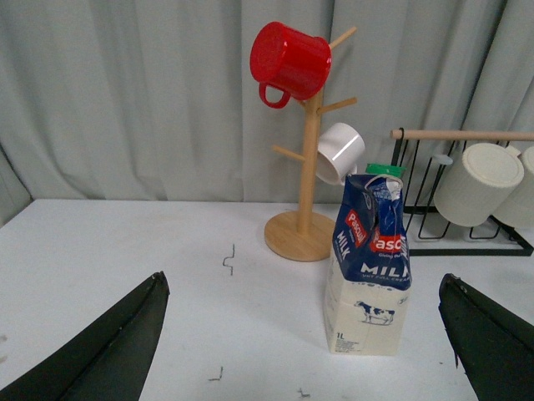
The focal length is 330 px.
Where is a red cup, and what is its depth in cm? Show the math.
Location: (289, 60)
Endpoints: (250, 55), (324, 82)
Size in pixels = sqrt((324 - 250)^2 + (82 - 55)^2) = 79 px
Actual size: about 8.9 cm
Depth = focal length * actual size / size in pixels = 330 * 8.9 / 79 = 37.2 cm
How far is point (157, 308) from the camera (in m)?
0.092
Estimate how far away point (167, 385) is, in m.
0.327
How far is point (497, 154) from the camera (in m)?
0.433
